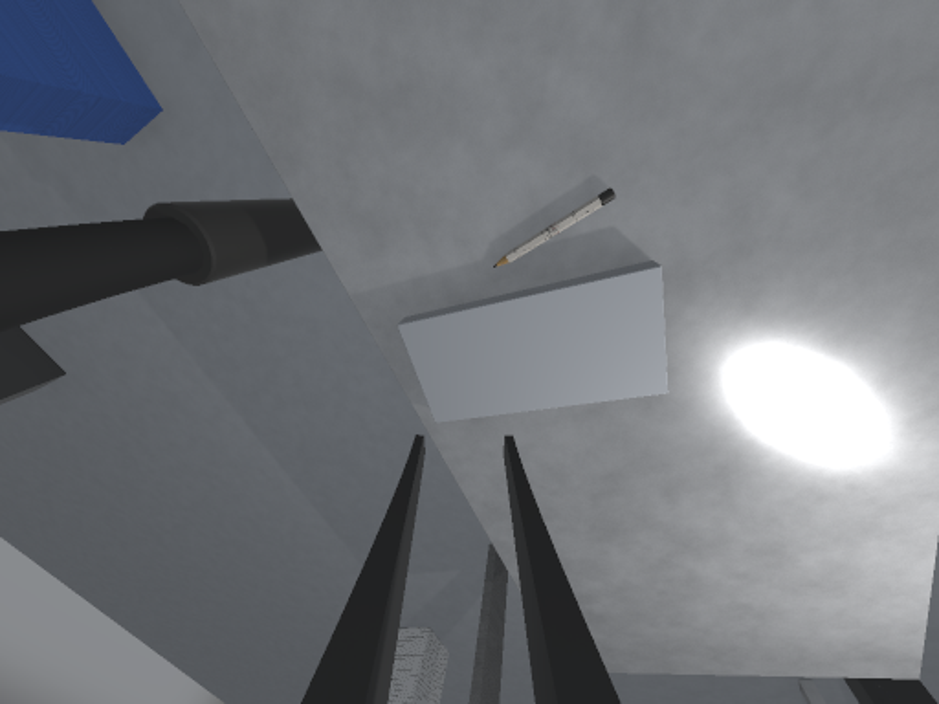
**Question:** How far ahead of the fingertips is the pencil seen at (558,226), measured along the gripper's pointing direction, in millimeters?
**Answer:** approximately 221 mm

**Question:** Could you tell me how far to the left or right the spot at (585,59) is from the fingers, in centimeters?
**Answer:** 9.3 cm right

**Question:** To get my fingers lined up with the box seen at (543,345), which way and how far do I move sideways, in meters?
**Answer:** 0.079 m right

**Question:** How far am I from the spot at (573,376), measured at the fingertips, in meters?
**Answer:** approximately 0.247 m

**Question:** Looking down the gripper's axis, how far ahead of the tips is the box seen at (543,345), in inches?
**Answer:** approximately 8.2 in

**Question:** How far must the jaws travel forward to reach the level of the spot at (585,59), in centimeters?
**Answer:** approximately 22.4 cm

